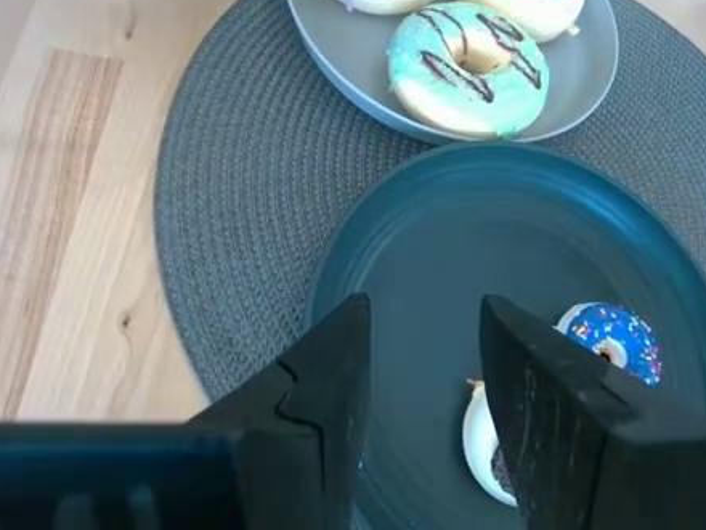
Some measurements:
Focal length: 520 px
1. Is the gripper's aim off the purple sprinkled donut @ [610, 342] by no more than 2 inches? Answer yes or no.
No
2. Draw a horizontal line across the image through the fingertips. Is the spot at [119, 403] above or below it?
Below
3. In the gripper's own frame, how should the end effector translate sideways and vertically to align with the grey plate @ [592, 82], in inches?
Right: 4.4 inches, then up: 1.4 inches
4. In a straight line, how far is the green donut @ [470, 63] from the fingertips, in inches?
Approx. 7.5 inches
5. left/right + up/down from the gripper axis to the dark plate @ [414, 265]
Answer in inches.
Right: 0.2 inches, then down: 1.5 inches
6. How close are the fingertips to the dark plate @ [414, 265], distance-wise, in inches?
Approx. 5.2 inches
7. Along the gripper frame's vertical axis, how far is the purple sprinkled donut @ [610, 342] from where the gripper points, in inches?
Down: 2.6 inches
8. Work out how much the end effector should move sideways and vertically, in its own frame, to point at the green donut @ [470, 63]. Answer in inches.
Right: 1.4 inches, then up: 1.9 inches
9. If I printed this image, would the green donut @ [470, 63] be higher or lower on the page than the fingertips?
Higher
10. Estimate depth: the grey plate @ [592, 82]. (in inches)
Approx. 11.8 inches
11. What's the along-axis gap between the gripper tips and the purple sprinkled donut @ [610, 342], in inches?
Approx. 4.0 inches
